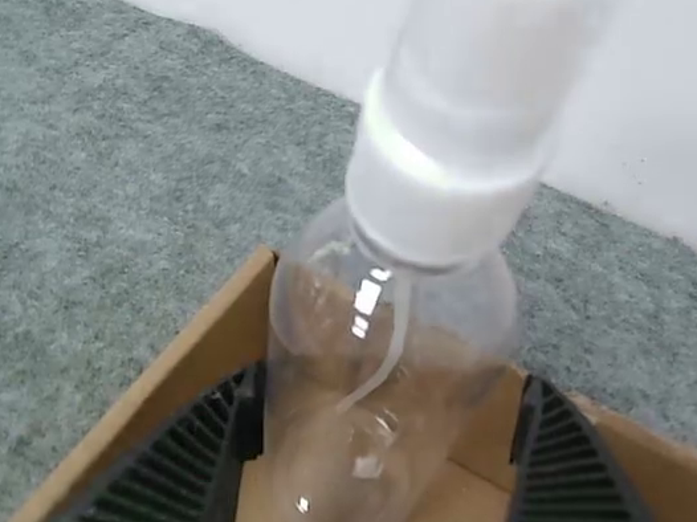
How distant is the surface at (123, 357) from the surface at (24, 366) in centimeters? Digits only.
2.9
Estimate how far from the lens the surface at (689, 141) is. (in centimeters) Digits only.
23.3
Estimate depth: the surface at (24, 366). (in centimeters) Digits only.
18.2
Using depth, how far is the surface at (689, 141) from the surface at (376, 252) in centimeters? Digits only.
20.4
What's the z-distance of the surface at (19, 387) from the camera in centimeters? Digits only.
17.8
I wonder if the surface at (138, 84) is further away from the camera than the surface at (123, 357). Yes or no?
Yes.
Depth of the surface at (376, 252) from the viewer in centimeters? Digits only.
8.1
